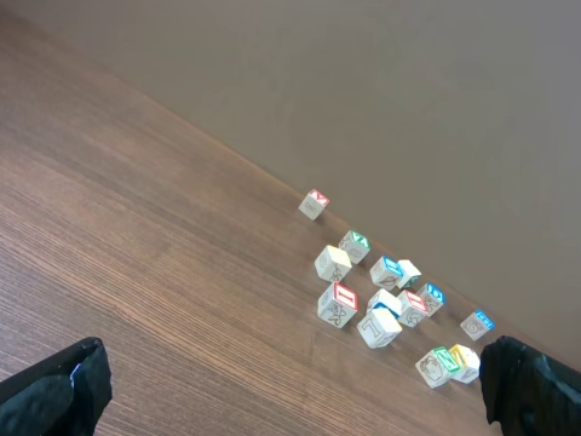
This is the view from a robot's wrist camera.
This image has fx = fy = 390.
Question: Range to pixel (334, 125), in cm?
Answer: Its depth is about 58.6 centimetres.

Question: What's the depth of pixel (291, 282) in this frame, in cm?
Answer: Somewhere near 42.9 centimetres.

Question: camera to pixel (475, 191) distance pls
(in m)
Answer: Close to 0.596 metres.

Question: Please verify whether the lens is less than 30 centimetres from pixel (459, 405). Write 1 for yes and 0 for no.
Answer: 0

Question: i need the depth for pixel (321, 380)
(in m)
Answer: Around 0.340 metres.

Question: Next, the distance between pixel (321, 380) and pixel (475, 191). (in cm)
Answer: Looks like 40.7 centimetres.

